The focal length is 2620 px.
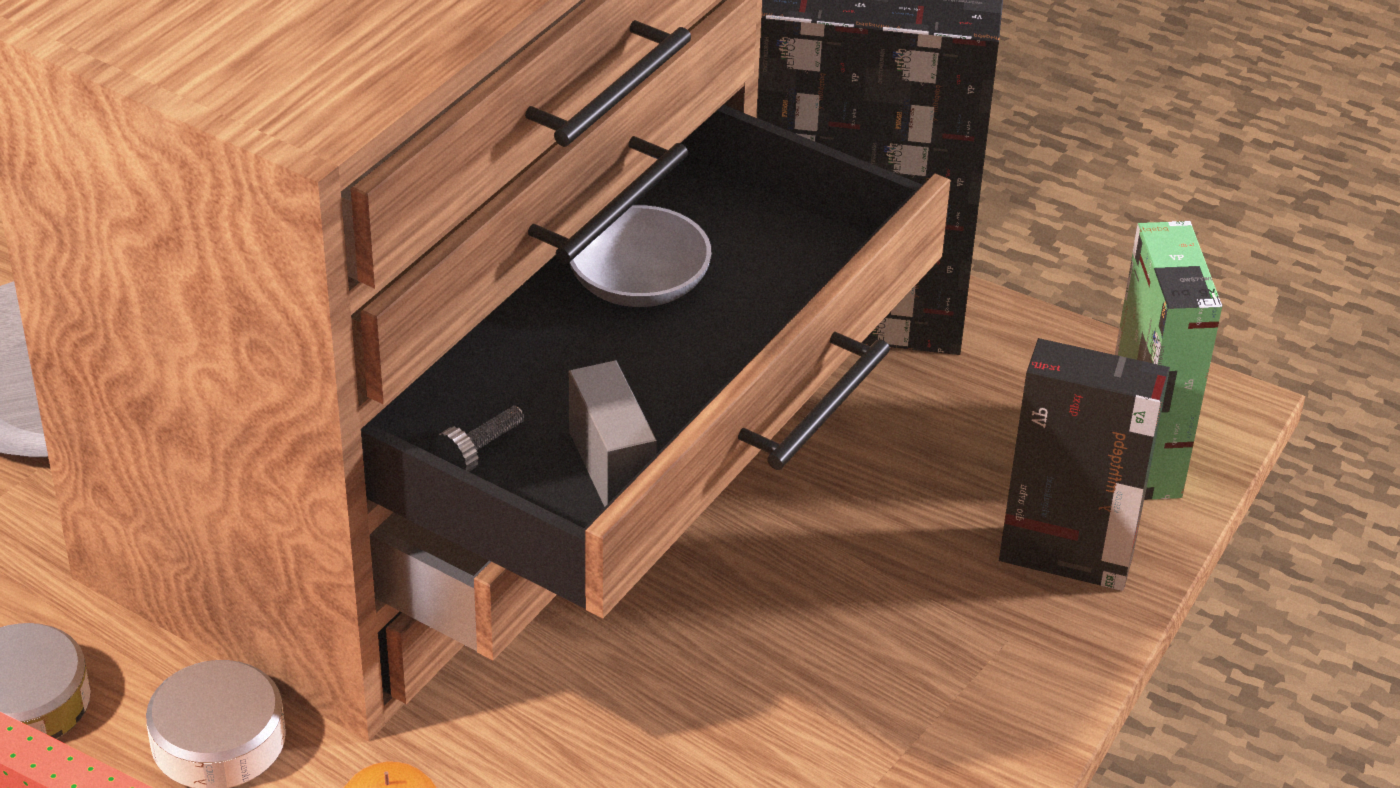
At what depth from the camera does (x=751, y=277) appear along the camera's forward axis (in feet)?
5.675

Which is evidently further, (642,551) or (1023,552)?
(1023,552)

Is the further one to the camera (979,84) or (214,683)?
(979,84)

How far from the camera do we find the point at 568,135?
4.898 feet

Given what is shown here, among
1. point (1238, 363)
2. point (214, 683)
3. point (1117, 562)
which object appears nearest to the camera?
point (214, 683)

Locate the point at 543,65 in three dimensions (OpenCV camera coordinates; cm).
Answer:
(-9.0, -18.9, 150.7)

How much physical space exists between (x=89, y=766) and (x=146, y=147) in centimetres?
52.8

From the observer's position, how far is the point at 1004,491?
1864 millimetres

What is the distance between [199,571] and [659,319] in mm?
336

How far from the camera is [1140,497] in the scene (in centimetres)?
173.3

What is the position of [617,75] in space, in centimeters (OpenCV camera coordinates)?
(-5.0, -19.3, 158.9)

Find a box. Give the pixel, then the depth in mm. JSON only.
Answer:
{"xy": [608, 427], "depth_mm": 1542}

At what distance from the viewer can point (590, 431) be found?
1.559 metres

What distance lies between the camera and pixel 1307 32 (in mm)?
3705

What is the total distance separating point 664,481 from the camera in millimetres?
1499

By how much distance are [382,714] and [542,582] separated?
0.219m

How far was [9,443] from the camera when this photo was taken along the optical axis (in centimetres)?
185.0

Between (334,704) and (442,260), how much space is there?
0.339 metres
